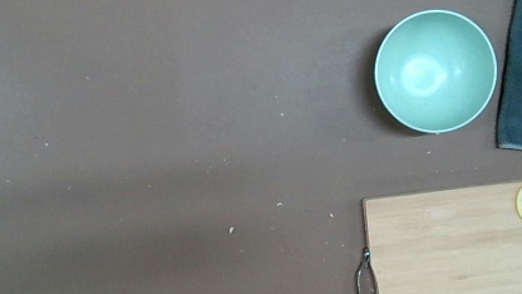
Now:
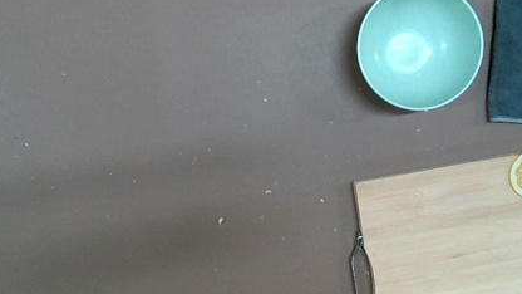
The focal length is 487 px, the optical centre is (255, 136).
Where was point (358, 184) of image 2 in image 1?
[368, 201]
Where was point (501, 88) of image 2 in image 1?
[511, 116]
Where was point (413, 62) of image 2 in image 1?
[427, 86]
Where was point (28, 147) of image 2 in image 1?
[48, 147]
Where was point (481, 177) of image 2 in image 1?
[488, 202]
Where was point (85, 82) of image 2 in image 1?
[109, 87]
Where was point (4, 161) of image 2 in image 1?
[24, 159]
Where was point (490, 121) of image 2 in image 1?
[499, 147]
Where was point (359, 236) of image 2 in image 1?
[366, 253]
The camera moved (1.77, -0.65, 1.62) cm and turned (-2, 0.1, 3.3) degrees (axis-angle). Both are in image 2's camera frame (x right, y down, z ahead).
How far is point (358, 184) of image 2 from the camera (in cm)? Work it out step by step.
Same point in image 1: (368, 201)
Lens distortion: small
With the camera's turn undone = (368, 201) rotated by (2, -0.1, -3.3) degrees = (370, 177)
Parallax in x = 370 − 358 = 12 px
Pixels from centre = 370 − 255 = 115 px
Depth = (focal length × move right − pixels from centre × move ahead) ÷ parallax = (487 × 1.77 − 115 × 1.62) ÷ 12 = (861.99 − 186.3) ÷ 12 = 675.69 ÷ 12 = 56.3 cm
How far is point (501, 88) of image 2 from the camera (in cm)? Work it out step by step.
Same point in image 1: (511, 116)
Lens distortion: small
With the camera's turn undone = (511, 116) rotated by (2, -0.1, -3.3) degrees = (509, 84)
Parallax in x = 509 − 501 = 8 px, too small to triangulate
Depth ≈ 55.9 cm
